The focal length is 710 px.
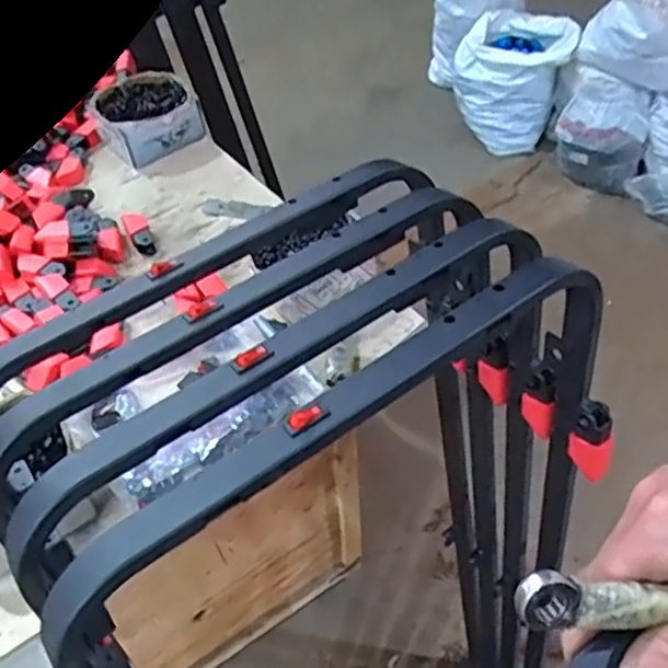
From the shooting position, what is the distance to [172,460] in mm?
767

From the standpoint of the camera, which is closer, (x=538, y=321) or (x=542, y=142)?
(x=538, y=321)

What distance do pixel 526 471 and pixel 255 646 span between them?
78.9 cm

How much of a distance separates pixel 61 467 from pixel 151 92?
0.925 metres

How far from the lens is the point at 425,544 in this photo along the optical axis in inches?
61.48

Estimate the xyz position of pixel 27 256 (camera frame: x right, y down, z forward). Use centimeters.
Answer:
(-42.8, -10.8, 99.8)

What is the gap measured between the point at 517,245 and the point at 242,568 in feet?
2.450

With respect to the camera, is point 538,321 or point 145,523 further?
point 538,321

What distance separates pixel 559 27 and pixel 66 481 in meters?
2.642

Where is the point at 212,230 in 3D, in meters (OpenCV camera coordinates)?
(-0.185, -0.158, 1.090)

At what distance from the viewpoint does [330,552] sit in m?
1.336

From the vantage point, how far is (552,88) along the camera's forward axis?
2.504 meters

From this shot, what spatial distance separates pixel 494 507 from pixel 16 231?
0.768m

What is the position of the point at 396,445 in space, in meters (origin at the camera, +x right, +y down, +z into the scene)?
(0.147, 0.260, 1.669)

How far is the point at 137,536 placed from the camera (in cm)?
43.4

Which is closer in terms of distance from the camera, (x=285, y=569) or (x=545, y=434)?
(x=545, y=434)

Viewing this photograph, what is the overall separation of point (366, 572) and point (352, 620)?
0.330 feet

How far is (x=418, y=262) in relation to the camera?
0.565m

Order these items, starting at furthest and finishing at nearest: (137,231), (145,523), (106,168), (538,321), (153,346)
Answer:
(106,168)
(137,231)
(538,321)
(153,346)
(145,523)

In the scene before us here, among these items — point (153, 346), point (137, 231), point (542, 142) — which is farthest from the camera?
point (542, 142)

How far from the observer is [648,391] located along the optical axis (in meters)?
1.807

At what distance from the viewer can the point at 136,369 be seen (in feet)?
1.716

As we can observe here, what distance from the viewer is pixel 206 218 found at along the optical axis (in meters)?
1.114
